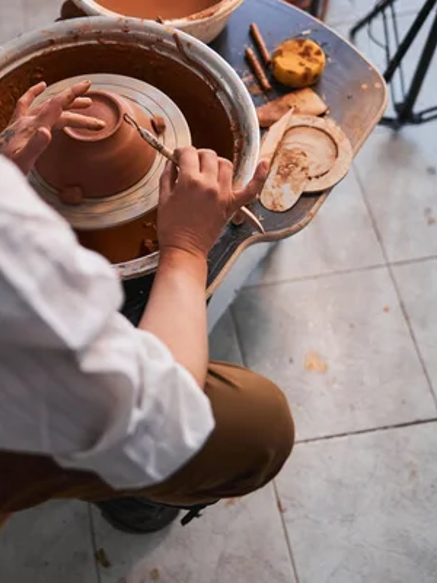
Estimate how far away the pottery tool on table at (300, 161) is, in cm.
123.5
